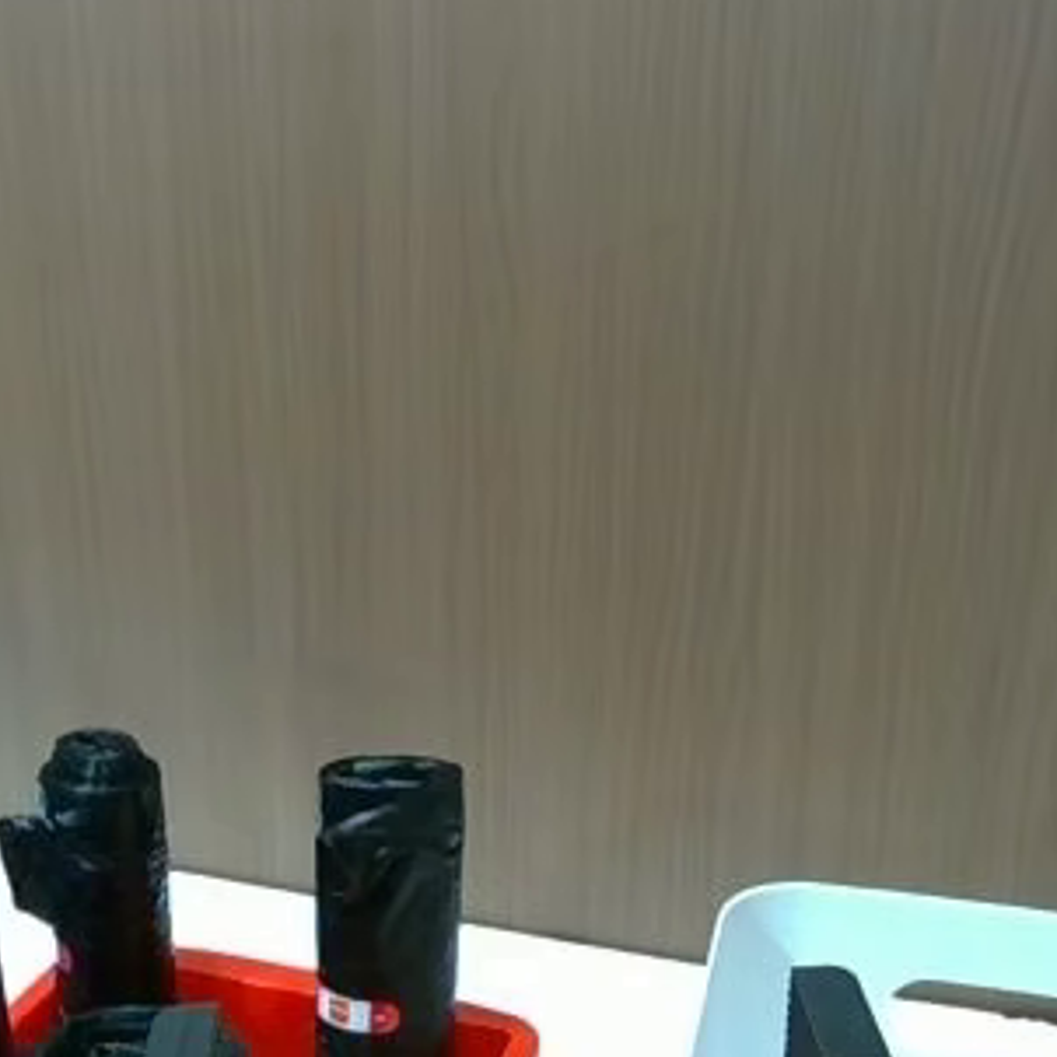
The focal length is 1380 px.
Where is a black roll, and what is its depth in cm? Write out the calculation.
Pixel: (393, 813)
Edges: (320, 1006), (449, 1011)
Size in pixels = √((449 − 320)² + (1011 − 1006)²) = 129 px
Real size ≈ 4.0 cm
Distance from the camera = focal length × real size / size in pixels = 1380 × 4.0 / 129 = 42.8 cm
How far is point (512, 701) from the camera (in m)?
0.618
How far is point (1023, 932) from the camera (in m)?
0.441
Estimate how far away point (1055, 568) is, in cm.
52.8
